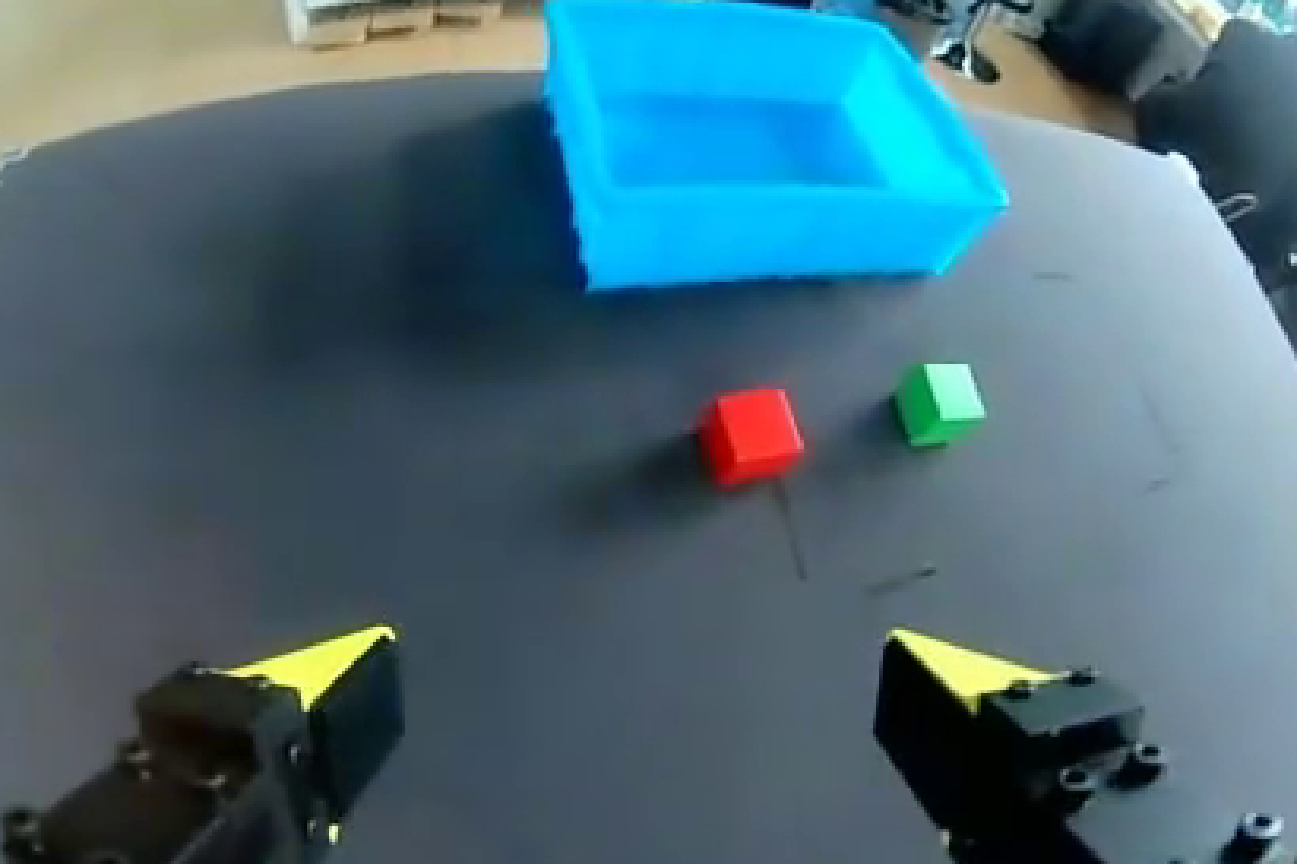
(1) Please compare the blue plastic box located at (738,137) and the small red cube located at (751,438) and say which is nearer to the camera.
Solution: the small red cube
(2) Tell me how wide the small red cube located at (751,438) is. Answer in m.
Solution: 0.036 m
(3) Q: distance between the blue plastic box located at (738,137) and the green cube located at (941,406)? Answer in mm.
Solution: 208 mm
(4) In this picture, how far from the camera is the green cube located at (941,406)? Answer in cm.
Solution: 28.6 cm
